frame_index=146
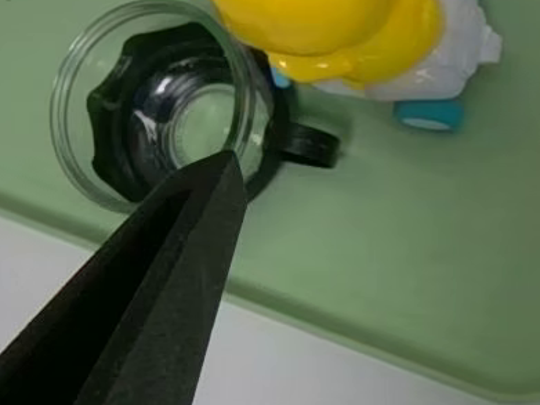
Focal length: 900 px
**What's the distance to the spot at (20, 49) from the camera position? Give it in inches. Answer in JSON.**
{"result_in": 16.7}

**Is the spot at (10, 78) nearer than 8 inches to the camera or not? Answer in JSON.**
{"result": false}

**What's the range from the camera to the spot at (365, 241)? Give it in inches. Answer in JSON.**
{"result_in": 13.5}

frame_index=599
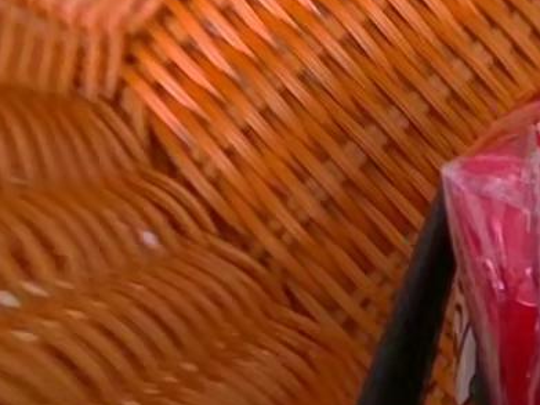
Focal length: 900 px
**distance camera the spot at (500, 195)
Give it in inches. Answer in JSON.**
{"result_in": 2.8}

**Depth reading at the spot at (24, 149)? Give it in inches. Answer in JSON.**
{"result_in": 7.0}

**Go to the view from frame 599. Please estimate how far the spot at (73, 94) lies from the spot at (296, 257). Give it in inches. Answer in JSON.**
{"result_in": 2.2}

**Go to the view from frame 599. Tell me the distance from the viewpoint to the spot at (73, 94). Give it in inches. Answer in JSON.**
{"result_in": 7.9}

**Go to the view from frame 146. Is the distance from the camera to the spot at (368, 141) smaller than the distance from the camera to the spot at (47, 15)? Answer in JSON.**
{"result": true}

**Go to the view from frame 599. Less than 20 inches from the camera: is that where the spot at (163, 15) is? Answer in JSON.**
{"result": true}

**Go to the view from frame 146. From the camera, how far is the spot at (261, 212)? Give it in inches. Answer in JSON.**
{"result_in": 14.3}

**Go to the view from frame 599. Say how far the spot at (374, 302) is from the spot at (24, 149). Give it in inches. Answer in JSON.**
{"result_in": 3.0}

